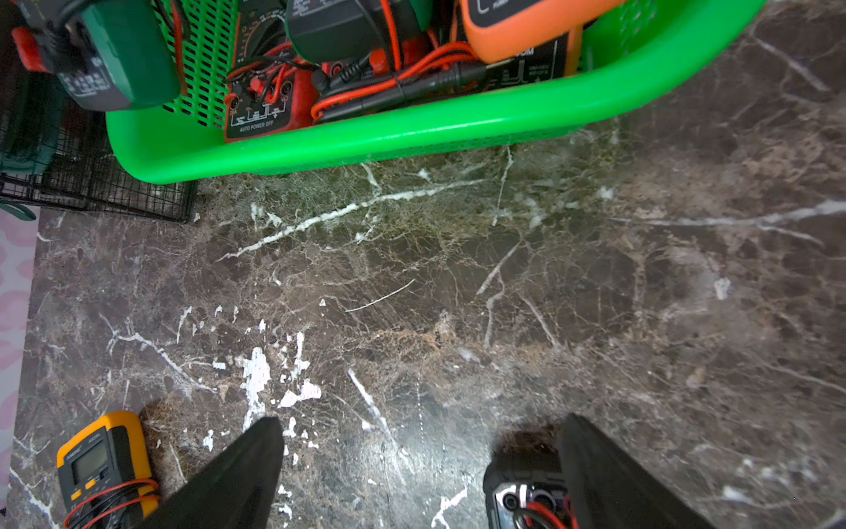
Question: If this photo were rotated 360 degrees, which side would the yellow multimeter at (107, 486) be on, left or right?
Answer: Left.

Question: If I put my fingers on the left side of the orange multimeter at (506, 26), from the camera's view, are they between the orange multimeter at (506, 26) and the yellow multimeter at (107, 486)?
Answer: Yes.

